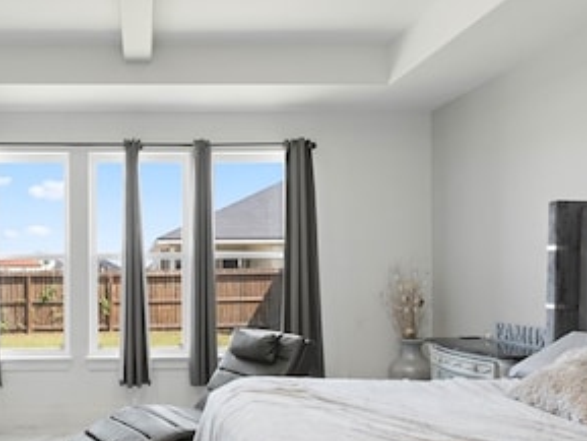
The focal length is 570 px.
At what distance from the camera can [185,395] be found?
4.43 metres

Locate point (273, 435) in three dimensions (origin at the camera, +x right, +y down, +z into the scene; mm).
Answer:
(-73, 679, 1796)

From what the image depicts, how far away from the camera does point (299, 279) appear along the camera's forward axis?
15.0 ft

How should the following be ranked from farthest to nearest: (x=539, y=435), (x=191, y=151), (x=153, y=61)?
1. (x=191, y=151)
2. (x=153, y=61)
3. (x=539, y=435)

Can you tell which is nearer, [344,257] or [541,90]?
[541,90]

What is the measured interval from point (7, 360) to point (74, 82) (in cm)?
223

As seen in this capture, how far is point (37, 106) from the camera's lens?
406 cm

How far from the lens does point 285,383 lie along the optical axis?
100 inches

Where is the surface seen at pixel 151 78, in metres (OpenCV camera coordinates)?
(-0.96, -0.95, 3.76)

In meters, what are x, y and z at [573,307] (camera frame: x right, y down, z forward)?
(1.36, 0.46, 3.30)

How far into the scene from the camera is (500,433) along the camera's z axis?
6.58ft

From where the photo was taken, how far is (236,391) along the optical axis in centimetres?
244

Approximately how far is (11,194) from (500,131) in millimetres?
3624

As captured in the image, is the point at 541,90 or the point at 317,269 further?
the point at 317,269

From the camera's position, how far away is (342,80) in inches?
162

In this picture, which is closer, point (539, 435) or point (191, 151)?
point (539, 435)

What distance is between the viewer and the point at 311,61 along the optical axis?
4.04 m

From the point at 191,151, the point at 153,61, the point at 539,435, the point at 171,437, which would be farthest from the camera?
the point at 191,151

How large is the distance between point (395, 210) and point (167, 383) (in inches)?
91.3

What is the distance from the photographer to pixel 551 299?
3.32 meters

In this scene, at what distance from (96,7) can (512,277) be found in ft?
9.97

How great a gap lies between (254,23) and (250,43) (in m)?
0.32

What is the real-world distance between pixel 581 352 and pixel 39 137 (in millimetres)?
3714
